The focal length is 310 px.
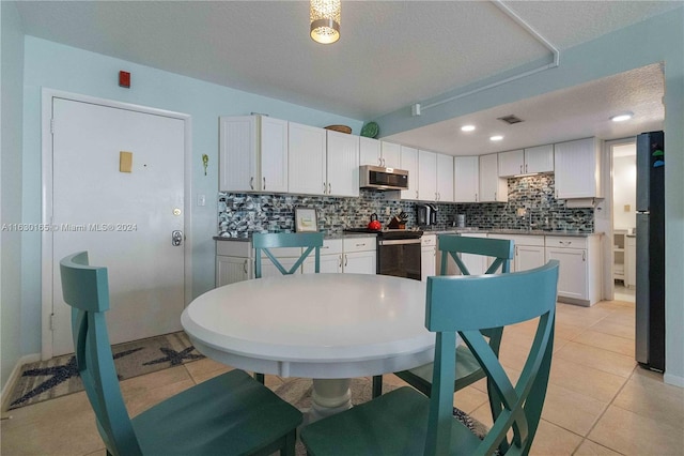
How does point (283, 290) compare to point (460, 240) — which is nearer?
point (283, 290)

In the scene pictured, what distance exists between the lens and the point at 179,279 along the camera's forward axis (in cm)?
294

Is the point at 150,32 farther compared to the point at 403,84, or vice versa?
the point at 403,84

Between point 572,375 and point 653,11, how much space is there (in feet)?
8.11

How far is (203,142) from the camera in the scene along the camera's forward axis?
304cm

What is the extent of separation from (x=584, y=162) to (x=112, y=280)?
5384 mm

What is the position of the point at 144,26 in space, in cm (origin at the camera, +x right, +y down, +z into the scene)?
(-138, -141, 219)

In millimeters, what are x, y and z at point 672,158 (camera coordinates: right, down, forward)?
(2187, -456, 2066)

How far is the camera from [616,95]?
8.67 ft

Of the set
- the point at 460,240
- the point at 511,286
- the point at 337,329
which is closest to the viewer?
the point at 511,286

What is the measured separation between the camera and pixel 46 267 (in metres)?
2.39

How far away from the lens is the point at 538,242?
418cm

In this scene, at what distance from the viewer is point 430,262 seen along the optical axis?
4402 millimetres

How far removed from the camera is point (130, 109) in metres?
2.69

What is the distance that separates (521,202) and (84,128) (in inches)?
215

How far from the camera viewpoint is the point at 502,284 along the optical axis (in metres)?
0.58

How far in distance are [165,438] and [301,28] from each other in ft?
7.96

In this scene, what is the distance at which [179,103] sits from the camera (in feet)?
9.56

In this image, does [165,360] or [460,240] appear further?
[165,360]

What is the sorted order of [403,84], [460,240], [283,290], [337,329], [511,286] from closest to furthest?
[511,286] → [337,329] → [283,290] → [460,240] → [403,84]

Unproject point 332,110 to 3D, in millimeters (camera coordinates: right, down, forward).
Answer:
(-113, -1450, 3873)

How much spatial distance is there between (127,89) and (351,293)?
2744mm

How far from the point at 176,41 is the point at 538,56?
9.48ft
